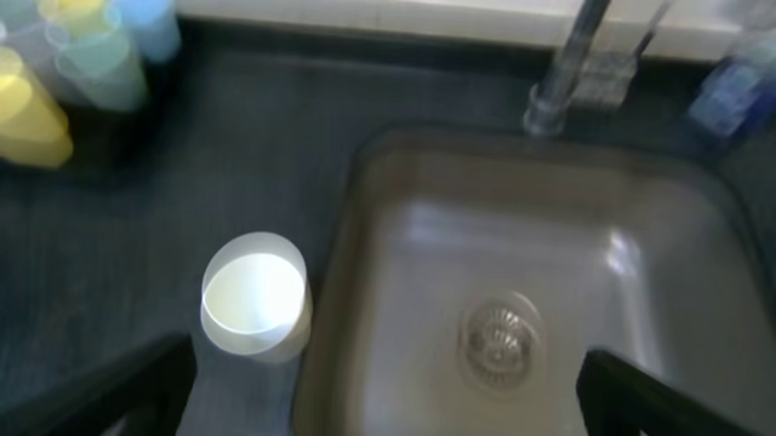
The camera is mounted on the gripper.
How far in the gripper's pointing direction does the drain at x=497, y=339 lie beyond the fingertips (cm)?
20.0
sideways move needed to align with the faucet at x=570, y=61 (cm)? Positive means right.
14.7
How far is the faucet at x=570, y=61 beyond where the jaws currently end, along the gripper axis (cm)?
32.9
